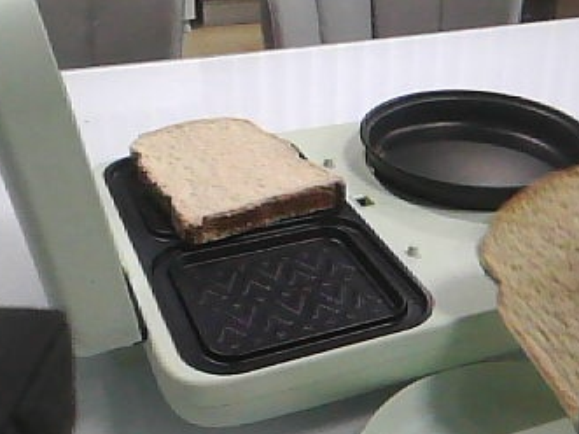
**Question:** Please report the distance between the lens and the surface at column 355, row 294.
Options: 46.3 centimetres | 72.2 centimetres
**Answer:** 46.3 centimetres

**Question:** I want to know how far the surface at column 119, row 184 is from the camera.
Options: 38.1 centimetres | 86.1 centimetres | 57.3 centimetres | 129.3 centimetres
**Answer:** 57.3 centimetres

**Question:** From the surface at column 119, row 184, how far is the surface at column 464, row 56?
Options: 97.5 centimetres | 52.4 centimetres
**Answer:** 52.4 centimetres

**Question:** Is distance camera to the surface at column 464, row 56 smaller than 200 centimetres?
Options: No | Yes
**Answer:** Yes

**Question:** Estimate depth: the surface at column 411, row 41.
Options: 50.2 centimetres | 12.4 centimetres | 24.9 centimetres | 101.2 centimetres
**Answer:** 101.2 centimetres

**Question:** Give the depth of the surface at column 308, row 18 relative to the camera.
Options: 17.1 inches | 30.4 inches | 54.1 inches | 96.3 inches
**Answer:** 54.1 inches

